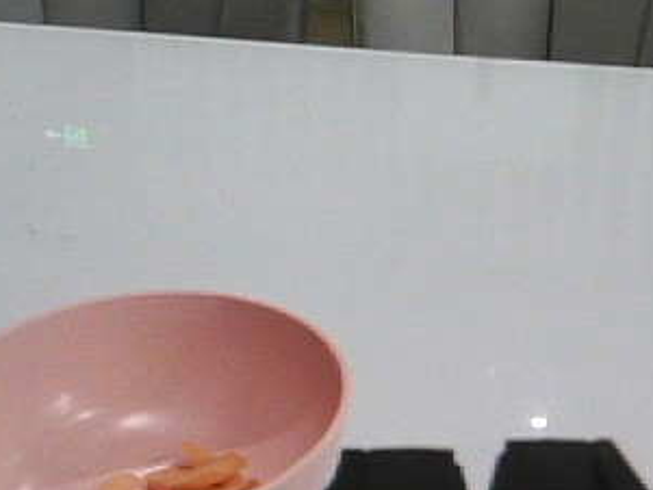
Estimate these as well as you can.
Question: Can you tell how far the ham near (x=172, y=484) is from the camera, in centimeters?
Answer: I'd say 36.9cm.

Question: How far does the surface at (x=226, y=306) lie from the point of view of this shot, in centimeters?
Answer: I'd say 40.7cm.

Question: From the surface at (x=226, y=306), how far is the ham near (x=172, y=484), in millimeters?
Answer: It comes to 70mm.

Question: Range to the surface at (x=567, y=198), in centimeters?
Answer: Approximately 63.5cm.

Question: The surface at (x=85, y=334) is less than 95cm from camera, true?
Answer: Yep.

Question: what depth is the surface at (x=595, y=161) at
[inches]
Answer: Close to 27.1in.

